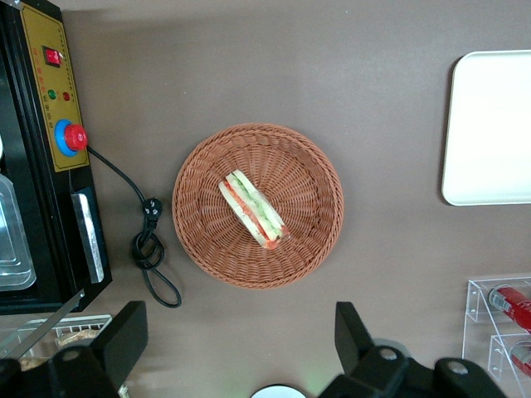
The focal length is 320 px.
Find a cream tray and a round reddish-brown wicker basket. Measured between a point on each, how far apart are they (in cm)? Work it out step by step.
Cream tray: pixel (489, 124), depth ≈ 56.7 cm
Round reddish-brown wicker basket: pixel (199, 240), depth ≈ 58.8 cm
Gap across the image ≈ 55.9 cm
Depth gap = 58.8 − 56.7 = 2.1 cm
Total distance = √(gap across the image² + depth gap²) = √(55.9² + 2.1²) = 55.9 cm
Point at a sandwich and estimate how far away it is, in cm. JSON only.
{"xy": [253, 209], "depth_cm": 51.2}
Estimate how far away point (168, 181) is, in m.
0.593
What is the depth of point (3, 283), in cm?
51.3
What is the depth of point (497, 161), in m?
0.582
